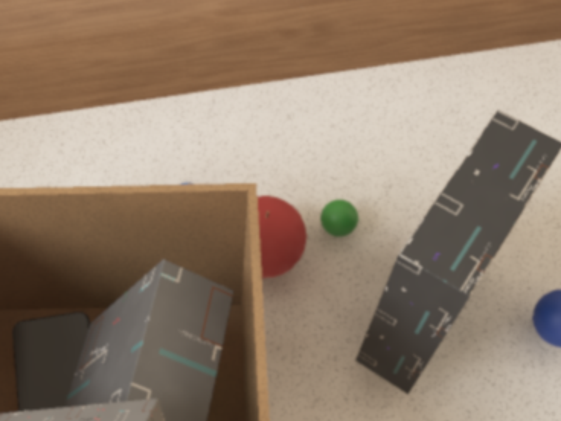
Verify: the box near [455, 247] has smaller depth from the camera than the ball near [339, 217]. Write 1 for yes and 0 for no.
1

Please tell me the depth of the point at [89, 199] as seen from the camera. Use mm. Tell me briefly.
634mm, roughly.

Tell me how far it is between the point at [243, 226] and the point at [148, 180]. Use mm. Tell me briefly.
approx 243mm

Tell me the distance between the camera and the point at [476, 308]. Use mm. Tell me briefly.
842mm.

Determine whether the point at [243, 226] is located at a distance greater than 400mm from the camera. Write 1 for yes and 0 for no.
1

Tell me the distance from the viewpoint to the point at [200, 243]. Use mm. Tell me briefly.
Depth: 707mm.

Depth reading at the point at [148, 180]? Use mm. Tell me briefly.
Roughly 895mm.

